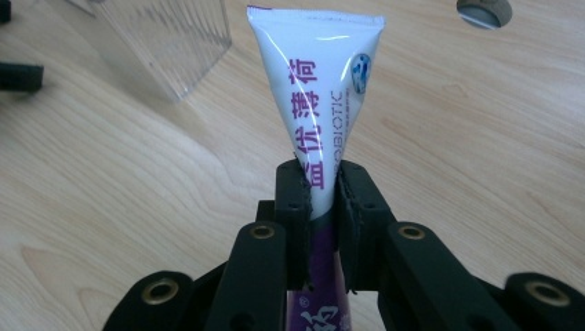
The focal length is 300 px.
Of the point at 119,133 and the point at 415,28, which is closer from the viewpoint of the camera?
the point at 119,133

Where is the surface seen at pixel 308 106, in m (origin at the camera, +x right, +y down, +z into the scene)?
(0.005, -0.016, 0.083)

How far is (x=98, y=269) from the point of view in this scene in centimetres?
21.0

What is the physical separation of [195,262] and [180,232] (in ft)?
0.082

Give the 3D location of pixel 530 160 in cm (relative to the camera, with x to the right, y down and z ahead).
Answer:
(18.3, -0.4, 22.8)

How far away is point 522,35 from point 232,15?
268 mm

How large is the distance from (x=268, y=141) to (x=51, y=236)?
175 millimetres

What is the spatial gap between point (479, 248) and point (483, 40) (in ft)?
0.612

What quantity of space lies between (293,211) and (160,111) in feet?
0.718

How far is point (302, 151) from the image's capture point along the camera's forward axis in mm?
87

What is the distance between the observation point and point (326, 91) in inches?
3.24

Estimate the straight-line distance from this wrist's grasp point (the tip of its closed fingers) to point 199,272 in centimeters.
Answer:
13.7

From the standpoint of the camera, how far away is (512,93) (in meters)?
0.249

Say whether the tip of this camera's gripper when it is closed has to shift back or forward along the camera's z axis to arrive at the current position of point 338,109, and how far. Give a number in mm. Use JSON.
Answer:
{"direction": "back", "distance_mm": 28}

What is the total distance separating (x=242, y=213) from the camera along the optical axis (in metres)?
0.221

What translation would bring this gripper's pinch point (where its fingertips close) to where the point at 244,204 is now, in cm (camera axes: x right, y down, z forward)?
(-4.4, 2.3, 11.1)

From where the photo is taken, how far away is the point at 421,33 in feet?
0.897

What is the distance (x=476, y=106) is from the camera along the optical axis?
0.806 feet

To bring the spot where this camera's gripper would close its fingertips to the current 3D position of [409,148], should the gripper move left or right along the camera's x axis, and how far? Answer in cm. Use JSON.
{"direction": "right", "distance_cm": 8.3}

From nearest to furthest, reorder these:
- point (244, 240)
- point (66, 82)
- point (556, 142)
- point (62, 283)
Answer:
1. point (244, 240)
2. point (62, 283)
3. point (556, 142)
4. point (66, 82)

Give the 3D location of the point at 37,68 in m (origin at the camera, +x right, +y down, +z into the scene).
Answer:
(-0.213, -0.081, 0.249)

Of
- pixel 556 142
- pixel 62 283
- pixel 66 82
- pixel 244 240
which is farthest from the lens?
pixel 66 82

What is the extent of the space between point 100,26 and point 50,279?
0.573 ft

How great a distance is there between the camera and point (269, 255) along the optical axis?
0.205 ft

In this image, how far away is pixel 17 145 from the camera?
9.71 inches

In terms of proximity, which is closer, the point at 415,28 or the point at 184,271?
the point at 184,271
